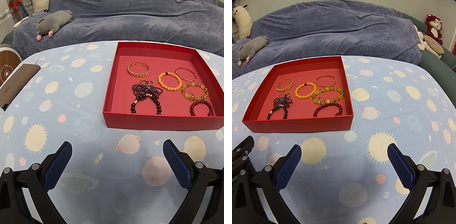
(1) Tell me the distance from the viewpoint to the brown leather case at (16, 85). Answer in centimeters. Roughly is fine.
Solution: ~30 centimetres
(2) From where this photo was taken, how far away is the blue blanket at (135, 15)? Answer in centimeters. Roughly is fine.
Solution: ~78 centimetres
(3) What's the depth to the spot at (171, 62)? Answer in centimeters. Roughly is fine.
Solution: ~30 centimetres
